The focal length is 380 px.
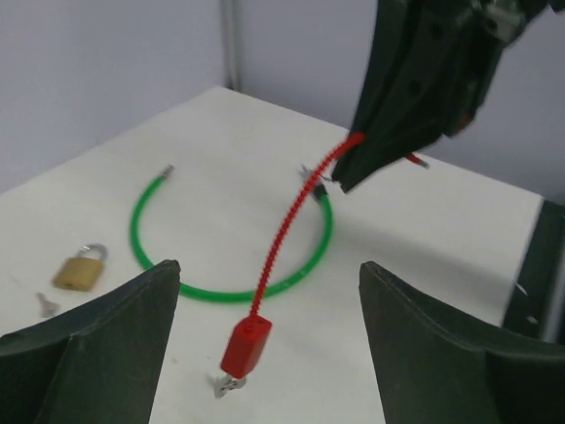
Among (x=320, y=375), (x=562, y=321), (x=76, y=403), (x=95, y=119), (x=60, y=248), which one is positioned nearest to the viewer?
(x=76, y=403)

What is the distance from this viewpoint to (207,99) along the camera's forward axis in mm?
848

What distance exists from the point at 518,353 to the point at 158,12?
2.589 feet

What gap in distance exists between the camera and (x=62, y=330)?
0.079m

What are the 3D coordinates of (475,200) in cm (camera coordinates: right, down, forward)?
(30.5, -1.8, 59.8)

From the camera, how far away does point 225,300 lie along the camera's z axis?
1.439ft

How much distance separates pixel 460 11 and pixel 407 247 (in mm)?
370

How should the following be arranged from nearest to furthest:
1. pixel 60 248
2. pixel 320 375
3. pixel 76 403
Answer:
1. pixel 76 403
2. pixel 320 375
3. pixel 60 248

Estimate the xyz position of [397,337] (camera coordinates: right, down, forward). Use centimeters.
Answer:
(3.2, 3.5, 10.5)

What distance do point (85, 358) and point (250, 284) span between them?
0.396 meters

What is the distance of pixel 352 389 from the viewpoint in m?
0.370

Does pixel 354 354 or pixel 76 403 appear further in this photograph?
pixel 354 354

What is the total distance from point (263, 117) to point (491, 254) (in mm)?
497

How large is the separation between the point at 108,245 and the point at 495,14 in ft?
1.612

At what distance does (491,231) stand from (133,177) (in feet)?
1.837

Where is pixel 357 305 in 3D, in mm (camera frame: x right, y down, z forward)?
(89, 111, 445)

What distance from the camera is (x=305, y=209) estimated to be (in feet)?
1.886

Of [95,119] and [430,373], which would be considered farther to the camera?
[95,119]

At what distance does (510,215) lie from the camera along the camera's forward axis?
1.876 ft

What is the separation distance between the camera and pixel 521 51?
22.54 inches

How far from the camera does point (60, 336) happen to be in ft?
0.244

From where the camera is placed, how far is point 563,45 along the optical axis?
1.778ft

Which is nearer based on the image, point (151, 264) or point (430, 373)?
point (430, 373)
